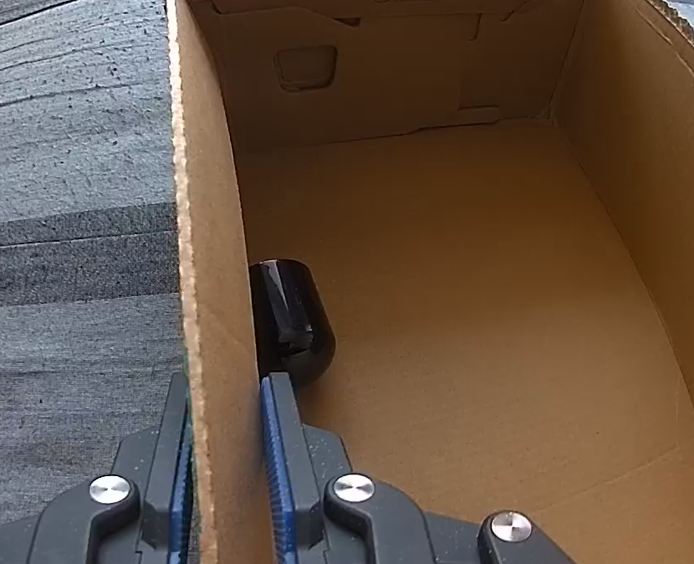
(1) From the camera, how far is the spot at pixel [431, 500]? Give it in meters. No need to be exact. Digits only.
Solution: 0.19
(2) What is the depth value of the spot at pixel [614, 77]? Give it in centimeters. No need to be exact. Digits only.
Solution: 23
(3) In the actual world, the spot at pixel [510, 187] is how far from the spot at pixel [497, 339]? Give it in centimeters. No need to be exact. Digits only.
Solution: 9
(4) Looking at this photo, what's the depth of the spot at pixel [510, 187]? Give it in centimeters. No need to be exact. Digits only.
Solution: 27
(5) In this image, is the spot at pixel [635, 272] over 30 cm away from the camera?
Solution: No.
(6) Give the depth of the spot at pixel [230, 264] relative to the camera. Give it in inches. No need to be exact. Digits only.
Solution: 5
